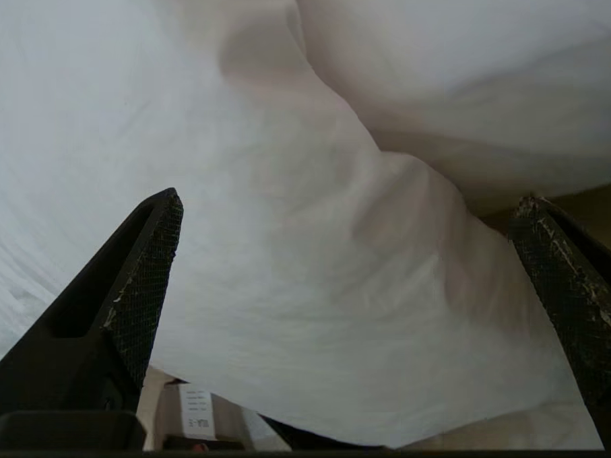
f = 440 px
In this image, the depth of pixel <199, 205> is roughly 8 inches.
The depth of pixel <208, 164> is 8 inches.
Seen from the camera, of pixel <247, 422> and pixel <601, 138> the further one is pixel <247, 422>.
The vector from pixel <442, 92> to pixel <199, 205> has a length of 5 inches.
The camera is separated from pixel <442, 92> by 7 inches.
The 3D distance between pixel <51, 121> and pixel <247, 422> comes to 23 inches.
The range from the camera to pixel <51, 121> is 11 inches.
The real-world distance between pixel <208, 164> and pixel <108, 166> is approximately 4 inches.
